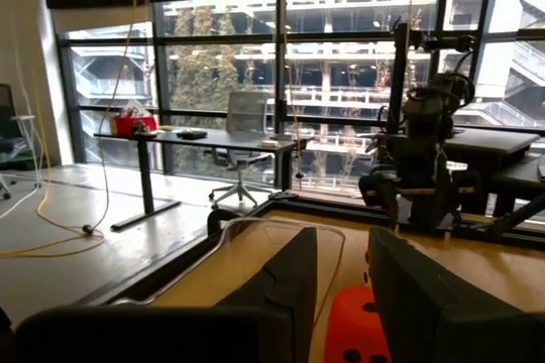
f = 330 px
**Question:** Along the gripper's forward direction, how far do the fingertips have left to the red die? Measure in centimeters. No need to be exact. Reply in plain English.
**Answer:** It's 15 cm.

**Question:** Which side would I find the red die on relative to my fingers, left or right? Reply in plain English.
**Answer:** I'm going with right.

